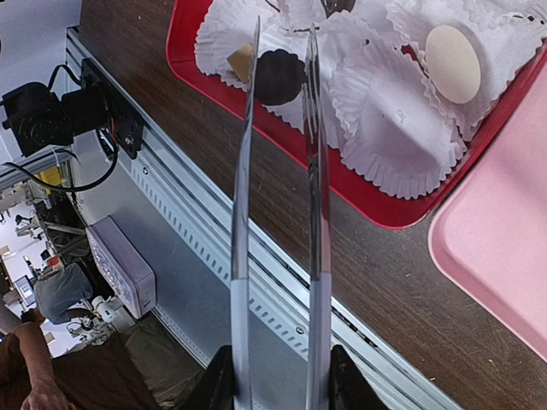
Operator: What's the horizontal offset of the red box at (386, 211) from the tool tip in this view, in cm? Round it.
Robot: right 5cm
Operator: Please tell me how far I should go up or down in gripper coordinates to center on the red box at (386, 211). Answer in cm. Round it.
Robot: up 3cm
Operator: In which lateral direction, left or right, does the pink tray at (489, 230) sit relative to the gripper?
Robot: right
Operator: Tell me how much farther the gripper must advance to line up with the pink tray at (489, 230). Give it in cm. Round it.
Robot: 7cm
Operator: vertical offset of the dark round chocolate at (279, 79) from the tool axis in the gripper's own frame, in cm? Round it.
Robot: up 9cm
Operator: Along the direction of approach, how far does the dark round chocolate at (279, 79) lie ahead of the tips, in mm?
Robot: 102mm
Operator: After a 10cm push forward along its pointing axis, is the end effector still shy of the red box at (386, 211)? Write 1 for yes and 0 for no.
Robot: 0
